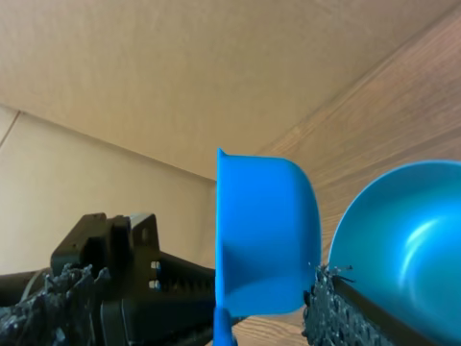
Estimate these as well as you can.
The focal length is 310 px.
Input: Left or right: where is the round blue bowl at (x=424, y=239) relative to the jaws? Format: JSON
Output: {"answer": "right"}
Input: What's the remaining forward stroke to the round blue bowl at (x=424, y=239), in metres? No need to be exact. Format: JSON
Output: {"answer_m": 0.15}
